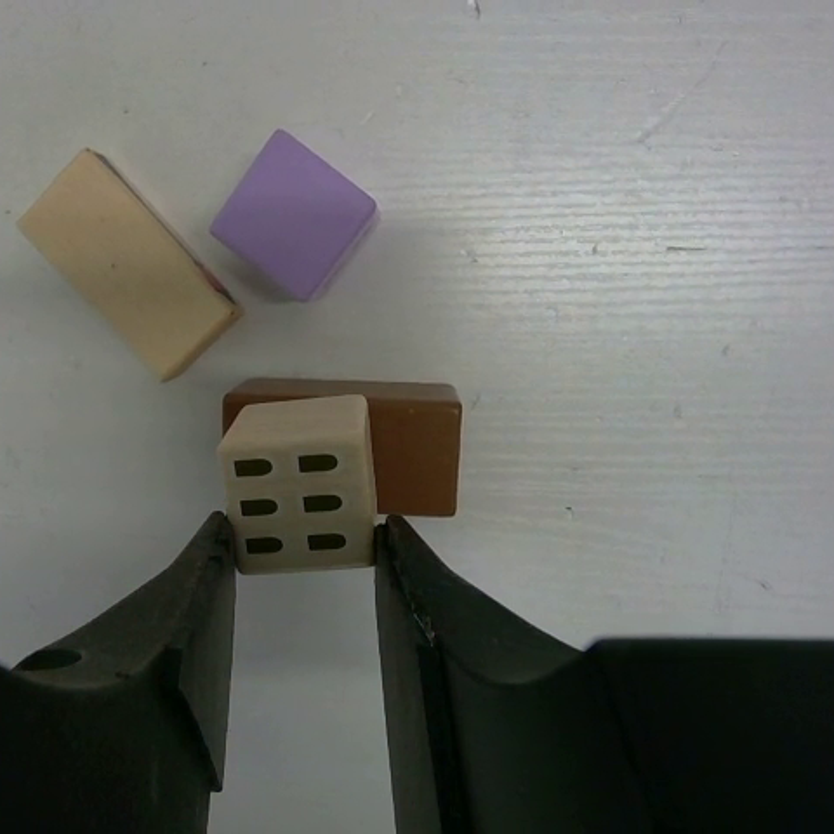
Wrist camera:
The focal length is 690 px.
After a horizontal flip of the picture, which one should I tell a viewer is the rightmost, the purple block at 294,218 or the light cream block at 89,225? The light cream block.
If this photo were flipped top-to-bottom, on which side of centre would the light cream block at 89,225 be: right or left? Left.
